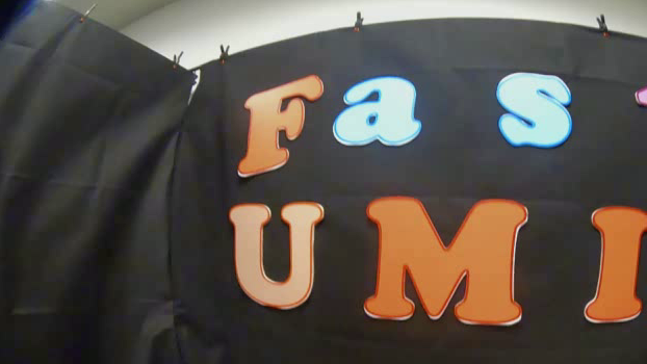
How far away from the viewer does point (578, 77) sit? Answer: 668 mm.
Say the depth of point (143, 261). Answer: 971 mm.
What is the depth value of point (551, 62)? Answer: 710 mm.
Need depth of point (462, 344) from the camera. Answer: 617 mm.
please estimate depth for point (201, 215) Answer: 1064 mm.
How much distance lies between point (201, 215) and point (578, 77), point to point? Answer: 1182 mm.
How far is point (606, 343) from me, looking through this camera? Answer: 468 mm.
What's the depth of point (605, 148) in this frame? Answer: 593 mm.
